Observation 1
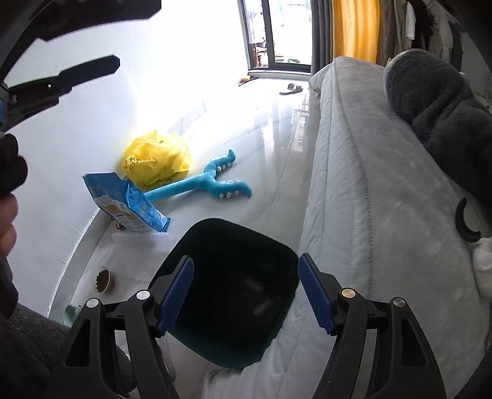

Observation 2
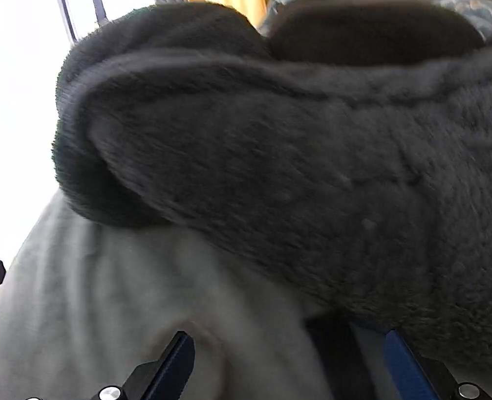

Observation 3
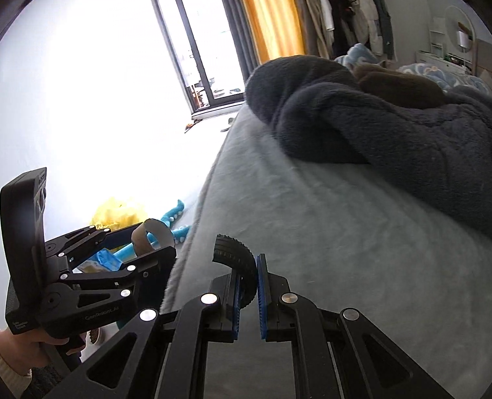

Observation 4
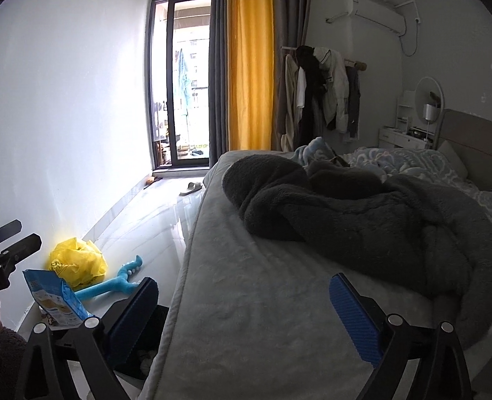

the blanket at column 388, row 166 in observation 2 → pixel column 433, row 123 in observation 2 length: 54mm
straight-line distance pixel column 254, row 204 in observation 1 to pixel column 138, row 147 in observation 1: 611mm
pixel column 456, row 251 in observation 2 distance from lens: 89mm
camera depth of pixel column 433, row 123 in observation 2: 130mm
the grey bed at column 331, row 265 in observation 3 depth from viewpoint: 171mm
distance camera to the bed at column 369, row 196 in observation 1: 154mm
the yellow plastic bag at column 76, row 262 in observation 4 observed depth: 778mm
